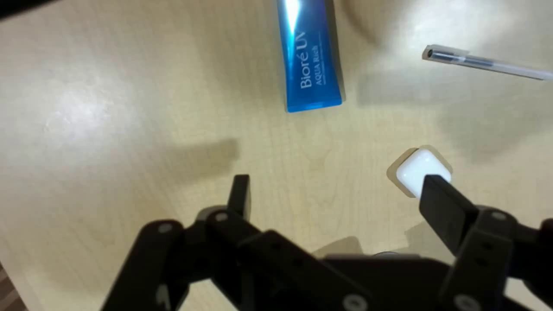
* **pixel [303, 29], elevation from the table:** 2.2 centimeters
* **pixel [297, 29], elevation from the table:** 2.1 centimeters
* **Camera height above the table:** 32.0 centimeters
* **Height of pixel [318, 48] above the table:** 2.2 centimeters
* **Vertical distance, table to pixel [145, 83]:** 0.0 centimeters
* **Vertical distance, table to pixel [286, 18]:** 1.9 centimeters
